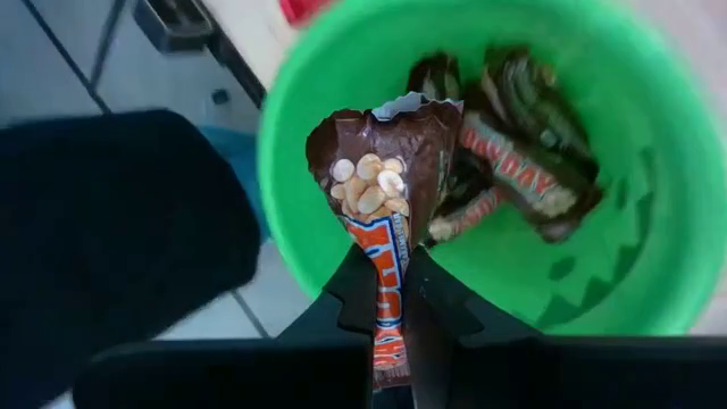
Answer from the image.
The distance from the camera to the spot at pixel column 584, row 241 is 17.8 cm.
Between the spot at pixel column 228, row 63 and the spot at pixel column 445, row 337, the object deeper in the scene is the spot at pixel column 228, row 63.
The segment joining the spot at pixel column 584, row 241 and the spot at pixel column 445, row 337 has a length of 14.8 cm.
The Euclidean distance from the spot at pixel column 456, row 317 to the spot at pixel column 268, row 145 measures 12.3 cm.
